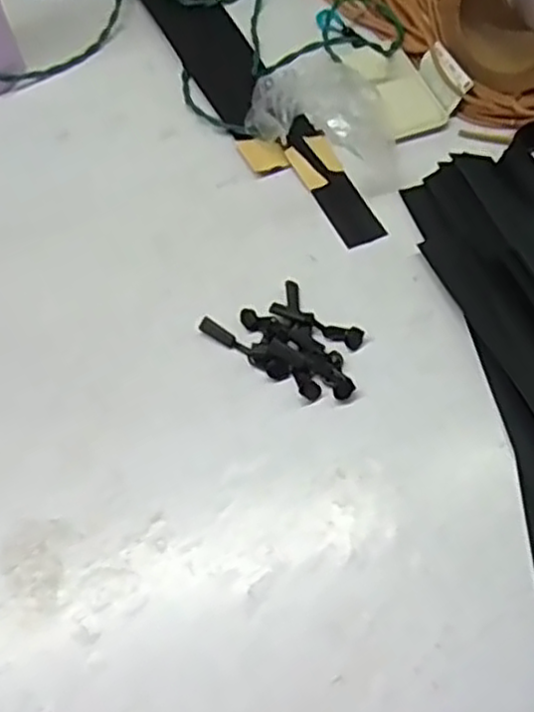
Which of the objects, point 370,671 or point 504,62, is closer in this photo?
point 370,671

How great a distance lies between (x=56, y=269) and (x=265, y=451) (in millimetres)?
193

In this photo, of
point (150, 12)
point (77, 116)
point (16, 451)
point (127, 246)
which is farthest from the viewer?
point (150, 12)

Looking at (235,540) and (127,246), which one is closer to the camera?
(235,540)

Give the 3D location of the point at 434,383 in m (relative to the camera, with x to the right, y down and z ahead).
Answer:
(0.103, 0.017, 0.427)

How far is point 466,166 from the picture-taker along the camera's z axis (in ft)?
1.608

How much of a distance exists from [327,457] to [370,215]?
0.185 meters

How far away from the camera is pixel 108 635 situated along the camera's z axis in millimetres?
361

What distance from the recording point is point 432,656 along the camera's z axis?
346mm

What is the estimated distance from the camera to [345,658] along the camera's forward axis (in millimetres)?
349

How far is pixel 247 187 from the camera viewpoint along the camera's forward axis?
1.670ft

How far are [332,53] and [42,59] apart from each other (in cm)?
23.6

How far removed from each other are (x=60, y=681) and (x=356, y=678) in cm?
14.3

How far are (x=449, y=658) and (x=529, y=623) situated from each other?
4.5 cm

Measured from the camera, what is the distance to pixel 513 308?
1.388 ft

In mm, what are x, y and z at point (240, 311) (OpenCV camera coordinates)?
(-16, -27, 453)

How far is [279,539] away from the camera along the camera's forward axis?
1.248 ft

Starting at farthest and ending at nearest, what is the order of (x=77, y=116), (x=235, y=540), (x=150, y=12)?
(x=150, y=12), (x=77, y=116), (x=235, y=540)

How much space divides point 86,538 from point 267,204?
251mm

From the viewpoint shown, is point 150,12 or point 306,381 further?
point 150,12

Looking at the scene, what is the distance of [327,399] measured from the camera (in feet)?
1.374

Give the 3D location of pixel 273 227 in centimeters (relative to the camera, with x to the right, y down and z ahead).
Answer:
(0.6, -8.8, 49.3)

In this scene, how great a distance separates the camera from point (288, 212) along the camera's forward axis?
49.8cm
